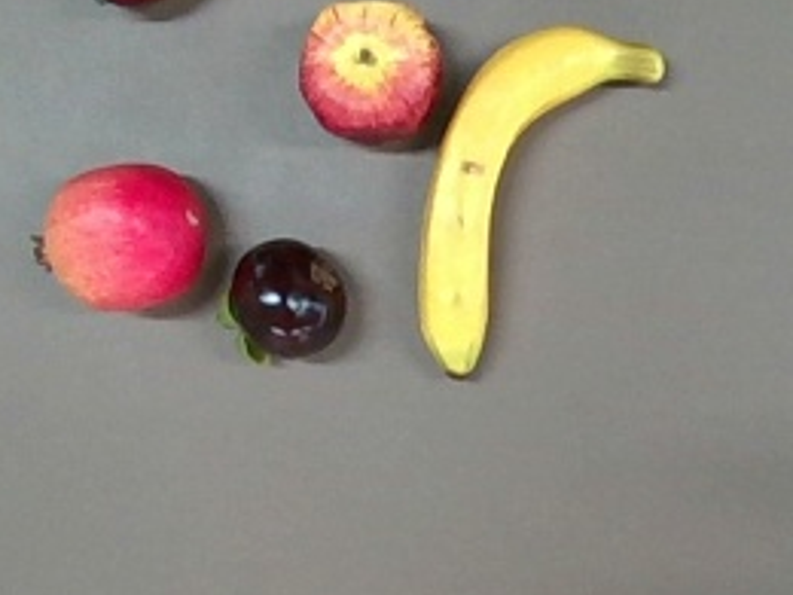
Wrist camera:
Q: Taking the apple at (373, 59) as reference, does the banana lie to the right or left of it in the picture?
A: Right
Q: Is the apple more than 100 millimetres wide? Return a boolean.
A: False
